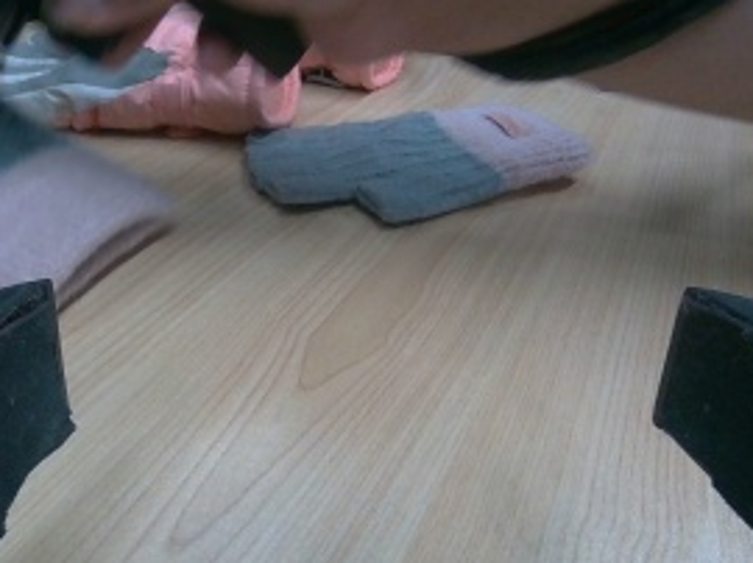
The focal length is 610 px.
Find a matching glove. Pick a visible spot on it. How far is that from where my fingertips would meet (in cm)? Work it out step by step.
Where the fingertips would meet: pixel (355, 324), depth ≈ 11.4 cm
Matching glove: pixel (411, 160), depth ≈ 29.0 cm
Ahead = object depth - fingertip depth = 29.0 - 11.4 = 17.6 cm
Right of the fingertips ≈ 4.2 cm
Down from the fingertips ≈ -6.7 cm
Distance = √(ahead² + right² + down²) = √(17.6² + 4.2² + (-6.7)²) = 19.3 cm
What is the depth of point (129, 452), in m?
0.162
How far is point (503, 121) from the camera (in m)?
0.314
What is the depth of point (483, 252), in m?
0.245
